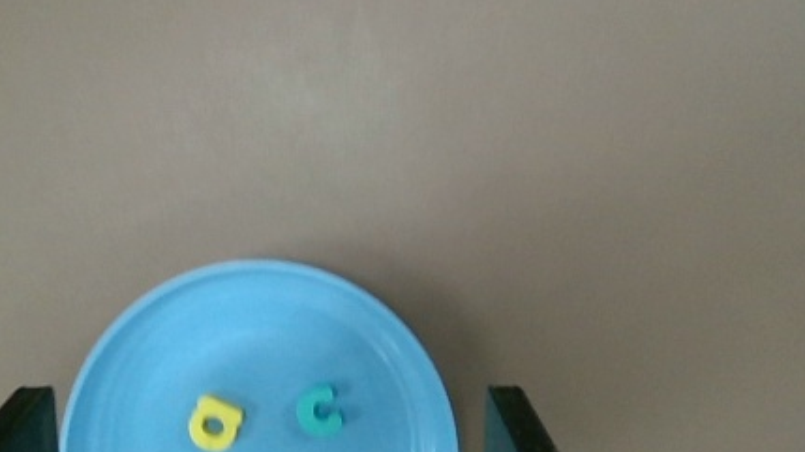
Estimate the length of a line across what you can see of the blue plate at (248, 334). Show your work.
Physical size ≈ 19.1 cm
Edge pixels: (66, 414), (451, 414)
Size in the image = 451 - 66 = 385 px
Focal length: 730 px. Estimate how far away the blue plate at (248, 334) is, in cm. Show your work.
Depth = focal length × physical size / size in the image = 730 × 19.1 / 385 = 36.2 cm
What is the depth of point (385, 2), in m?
0.396
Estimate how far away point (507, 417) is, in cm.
13.2
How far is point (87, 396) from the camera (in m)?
0.365
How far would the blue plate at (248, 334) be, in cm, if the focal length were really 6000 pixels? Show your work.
Depth = focal length × physical size / size in the image = 6000 × 19.1 / 385 = 297.7 cm
